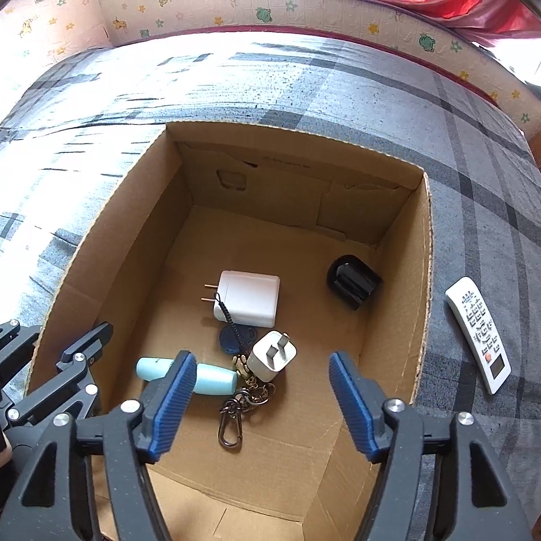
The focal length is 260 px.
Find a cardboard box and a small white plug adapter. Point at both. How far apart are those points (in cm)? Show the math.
Cardboard box: pixel (217, 198), depth ~ 25.6 cm
Small white plug adapter: pixel (274, 350), depth ~ 18.4 cm
Gap across the image ~ 15.2 cm
Depth gap = 25.6 - 18.4 = 7.2 cm
Straight-line distance = sqrt(gap across the image**2 + depth gap**2) = sqrt(15.2**2 + 7.2**2) = 16.8 cm
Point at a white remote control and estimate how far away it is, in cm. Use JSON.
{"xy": [464, 297], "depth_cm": 21.3}
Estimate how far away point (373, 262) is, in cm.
24.1
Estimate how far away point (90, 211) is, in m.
0.286
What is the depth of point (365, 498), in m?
0.095
